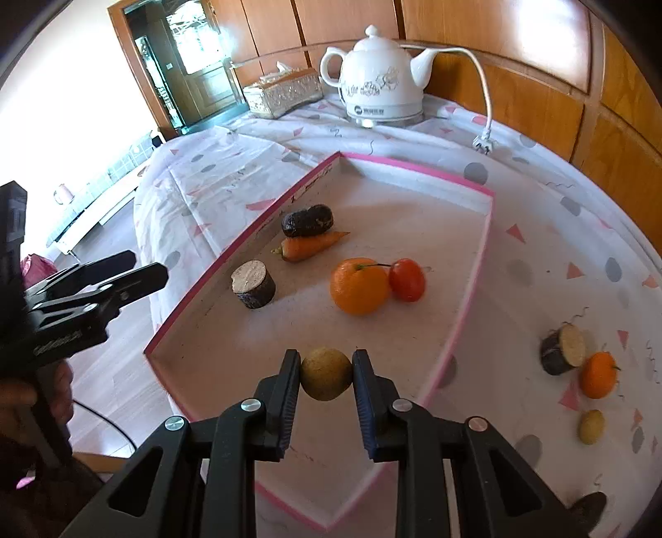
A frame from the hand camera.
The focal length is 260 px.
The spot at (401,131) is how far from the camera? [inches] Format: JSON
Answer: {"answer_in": 12.6}
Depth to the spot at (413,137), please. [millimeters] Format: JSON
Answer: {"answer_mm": 303}
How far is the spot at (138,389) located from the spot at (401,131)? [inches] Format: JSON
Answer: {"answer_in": 45.3}
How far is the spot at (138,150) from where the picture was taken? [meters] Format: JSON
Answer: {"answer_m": 1.488}
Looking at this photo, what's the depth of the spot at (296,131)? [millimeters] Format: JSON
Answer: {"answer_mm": 416}
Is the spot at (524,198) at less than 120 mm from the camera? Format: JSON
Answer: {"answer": false}
